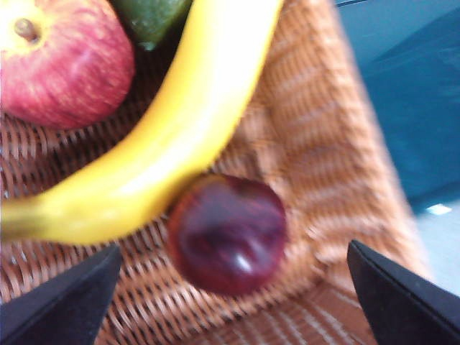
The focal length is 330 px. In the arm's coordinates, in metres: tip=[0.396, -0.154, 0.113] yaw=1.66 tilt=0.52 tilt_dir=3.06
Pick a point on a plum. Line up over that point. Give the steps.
Plum: at (226, 234)
Spot straight below the gripper: (234, 248)
Offset right in the picture ≈ -0.003 m
Offset up in the picture ≈ 0.006 m
Picture right, in the arm's axes = (cos(yaw), sin(yaw)) = (cos(1.66), sin(1.66)) = (-0.089, 0.996)
Picture up, in the arm's axes = (-sin(yaw), cos(yaw)) = (-0.996, -0.089)
Move = offset right · picture right + offset up · picture up = -0.003 · (-0.089, 0.996) + 0.006 · (-0.996, -0.089) = (-0.006, -0.004) m
Goal = tip + move = (0.396, -0.154) + (-0.006, -0.004) = (0.390, -0.158) m
Distance to move = √((-0.006)² + (-0.004)²) = 0.007 m
Lined up already (within 0.02 m)? 0.007 < 0.02, so yes
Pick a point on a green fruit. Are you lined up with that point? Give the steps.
Green fruit: at (147, 18)
Spot straight below the gripper: (234, 248)
Offset right in the picture ≈ -0.042 m
Offset up in the picture ≈ 0.111 m
Picture right, in the arm's axes = (cos(yaw), sin(yaw)) = (cos(1.66), sin(1.66)) = (-0.089, 0.996)
Picture up, in the arm's axes = (-sin(yaw), cos(yaw)) = (-0.996, -0.089)
Move = offset right · picture right + offset up · picture up = -0.042 · (-0.089, 0.996) + 0.111 · (-0.996, -0.089) = (-0.107, -0.052) m
Goal = tip + move = (0.396, -0.154) + (-0.107, -0.052) = (0.289, -0.206) m
Distance to move = √((-0.107)² + (-0.052)²) = 0.119 m
Lined up (within 0.02 m)? 0.119 ≥ 0.02, so no
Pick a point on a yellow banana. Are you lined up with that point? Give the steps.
Yellow banana: at (164, 136)
Spot straight below the gripper: (234, 248)
Offset right in the picture ≈ -0.032 m
Offset up in the picture ≈ 0.052 m
Picture right, in the arm's axes = (cos(yaw), sin(yaw)) = (cos(1.66), sin(1.66)) = (-0.089, 0.996)
Picture up, in the arm's axes = (-sin(yaw), cos(yaw)) = (-0.996, -0.089)
Move = offset right · picture right + offset up · picture up = -0.032 · (-0.089, 0.996) + 0.052 · (-0.996, -0.089) = (-0.049, -0.036) m
Goal = tip + move = (0.396, -0.154) + (-0.049, -0.036) = (0.347, -0.190) m
Distance to move = √((-0.049)² + (-0.036)²) = 0.061 m
Lined up (within 0.02 m)? 0.061 ≥ 0.02, so no
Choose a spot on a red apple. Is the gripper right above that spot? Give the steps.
Red apple: at (65, 65)
Spot straight below the gripper: (234, 248)
Offset right in the picture ≈ -0.069 m
Offset up in the picture ≈ 0.073 m
Picture right, in the arm's axes = (cos(yaw), sin(yaw)) = (cos(1.66), sin(1.66)) = (-0.089, 0.996)
Picture up, in the arm's axes = (-sin(yaw), cos(yaw)) = (-0.996, -0.089)
Move = offset right · picture right + offset up · picture up = -0.069 · (-0.089, 0.996) + 0.073 · (-0.996, -0.089) = (-0.067, -0.075) m
Goal = tip + move = (0.396, -0.154) + (-0.067, -0.075) = (0.329, -0.229) m
Distance to move = √((-0.067)² + (-0.075)²) = 0.101 m
Lined up (within 0.02 m)? 0.101 ≥ 0.02, so no
